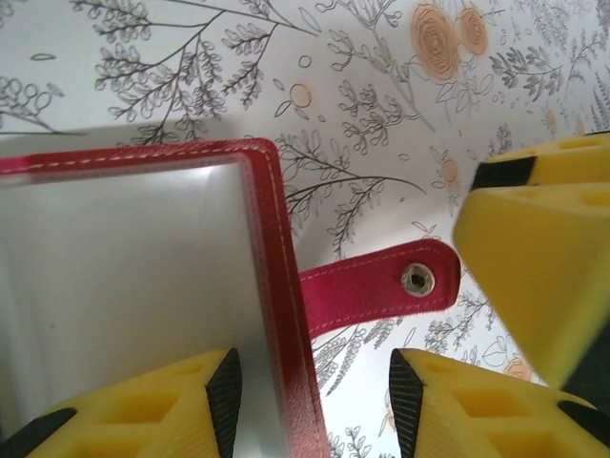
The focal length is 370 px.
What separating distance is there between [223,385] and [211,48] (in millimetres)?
99

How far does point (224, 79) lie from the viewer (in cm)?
11.9

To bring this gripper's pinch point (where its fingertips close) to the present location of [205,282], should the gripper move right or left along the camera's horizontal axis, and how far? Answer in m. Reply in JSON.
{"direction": "left", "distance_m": 0.028}

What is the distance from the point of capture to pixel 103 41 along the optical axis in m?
0.099

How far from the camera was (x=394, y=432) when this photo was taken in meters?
0.156

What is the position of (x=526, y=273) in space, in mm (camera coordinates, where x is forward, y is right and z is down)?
(71, 42, 8)

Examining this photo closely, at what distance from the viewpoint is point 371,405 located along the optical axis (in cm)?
14.9

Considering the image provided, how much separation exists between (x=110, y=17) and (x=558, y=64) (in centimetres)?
31.2

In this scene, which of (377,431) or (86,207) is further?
(377,431)

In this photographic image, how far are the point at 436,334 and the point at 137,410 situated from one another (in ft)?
0.465

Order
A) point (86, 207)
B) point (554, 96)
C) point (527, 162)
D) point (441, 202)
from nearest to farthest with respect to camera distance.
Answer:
1. point (86, 207)
2. point (527, 162)
3. point (441, 202)
4. point (554, 96)

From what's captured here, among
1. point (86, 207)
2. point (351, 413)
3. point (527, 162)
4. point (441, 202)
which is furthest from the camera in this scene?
point (441, 202)

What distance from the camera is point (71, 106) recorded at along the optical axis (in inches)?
3.68

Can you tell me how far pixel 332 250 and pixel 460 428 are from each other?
0.089m

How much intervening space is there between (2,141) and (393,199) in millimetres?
133

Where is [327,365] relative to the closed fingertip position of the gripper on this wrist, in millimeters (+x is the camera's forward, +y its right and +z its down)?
(44, 5, 16)

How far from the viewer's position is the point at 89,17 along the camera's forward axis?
0.097 meters

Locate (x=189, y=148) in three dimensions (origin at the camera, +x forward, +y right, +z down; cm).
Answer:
(9.1, -2.9, -2.0)

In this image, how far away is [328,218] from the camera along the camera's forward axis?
0.463ft

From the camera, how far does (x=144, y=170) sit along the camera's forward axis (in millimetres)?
88

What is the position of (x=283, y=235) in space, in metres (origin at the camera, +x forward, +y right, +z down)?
(0.097, -0.006, 0.001)

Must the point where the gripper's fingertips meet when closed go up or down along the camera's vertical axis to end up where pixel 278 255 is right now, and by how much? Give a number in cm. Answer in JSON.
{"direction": "up", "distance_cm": 2.8}

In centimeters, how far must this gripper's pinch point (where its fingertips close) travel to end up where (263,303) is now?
2.1

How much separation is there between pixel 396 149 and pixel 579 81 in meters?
0.247

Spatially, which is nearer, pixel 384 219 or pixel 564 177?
pixel 564 177

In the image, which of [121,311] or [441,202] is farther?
[441,202]

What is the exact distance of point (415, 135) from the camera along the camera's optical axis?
0.571 feet
